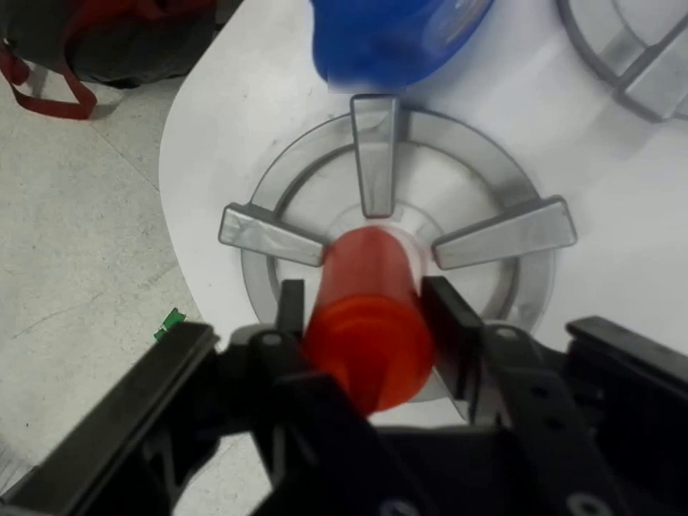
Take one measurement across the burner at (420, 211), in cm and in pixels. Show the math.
Physical size ≈ 13.2 cm
Endpoints: (229, 205), (570, 216)
Size in the image = √((570 - 229)² + (216 - 205)²) = 341 px
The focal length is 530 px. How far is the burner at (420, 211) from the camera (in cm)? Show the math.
Distance = focal length · physical size / size in the image = 530 · 13.2 / 341 = 20.5 cm
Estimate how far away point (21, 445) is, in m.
1.03
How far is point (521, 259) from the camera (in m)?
0.21
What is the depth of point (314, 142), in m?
0.22
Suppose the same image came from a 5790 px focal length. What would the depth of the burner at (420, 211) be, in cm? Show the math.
Distance = focal length · physical size / size in the image = 5790 · 13.2 / 341 = 224.1 cm
